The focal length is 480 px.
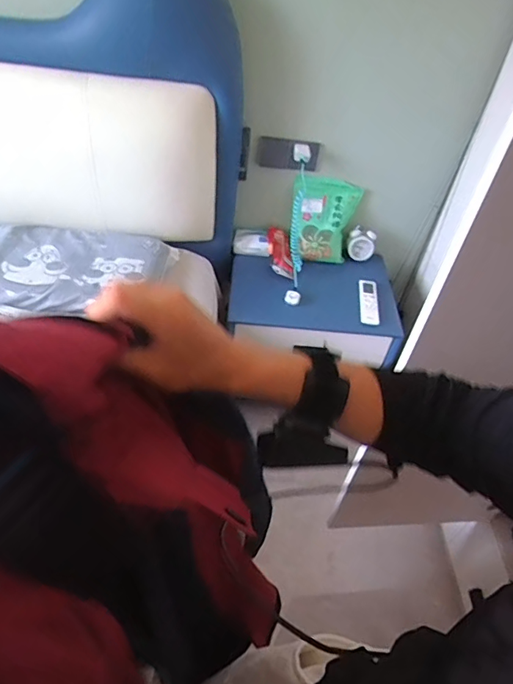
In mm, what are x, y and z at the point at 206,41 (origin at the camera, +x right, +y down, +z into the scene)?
(-116, -701, 1109)

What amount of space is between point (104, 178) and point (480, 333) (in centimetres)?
109.8

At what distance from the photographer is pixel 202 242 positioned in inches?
60.38

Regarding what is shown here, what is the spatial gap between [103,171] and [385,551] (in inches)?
55.42

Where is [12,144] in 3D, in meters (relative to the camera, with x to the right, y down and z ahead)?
(-0.702, -0.569, 1.369)

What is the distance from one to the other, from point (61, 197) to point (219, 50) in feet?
2.145

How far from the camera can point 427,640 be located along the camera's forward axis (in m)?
0.348

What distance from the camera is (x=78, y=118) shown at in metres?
1.296

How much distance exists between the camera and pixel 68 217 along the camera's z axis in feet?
4.881

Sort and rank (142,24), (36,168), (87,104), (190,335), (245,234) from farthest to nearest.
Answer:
1. (245,234)
2. (36,168)
3. (87,104)
4. (142,24)
5. (190,335)

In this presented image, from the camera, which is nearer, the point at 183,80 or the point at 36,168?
the point at 183,80

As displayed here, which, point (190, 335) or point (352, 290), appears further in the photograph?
point (352, 290)

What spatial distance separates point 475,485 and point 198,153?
47.07 inches

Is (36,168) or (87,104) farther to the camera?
(36,168)

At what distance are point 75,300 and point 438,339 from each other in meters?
0.892

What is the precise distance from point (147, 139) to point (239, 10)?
1.856 feet

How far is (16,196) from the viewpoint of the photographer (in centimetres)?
146.2

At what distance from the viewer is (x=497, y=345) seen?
2.931ft

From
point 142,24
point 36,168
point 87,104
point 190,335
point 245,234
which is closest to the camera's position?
point 190,335

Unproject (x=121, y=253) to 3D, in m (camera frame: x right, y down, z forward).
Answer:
(-0.389, -0.254, 1.368)

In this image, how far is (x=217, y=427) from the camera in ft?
1.480

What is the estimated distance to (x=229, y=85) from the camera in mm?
1183

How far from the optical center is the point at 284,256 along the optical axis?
1563 millimetres
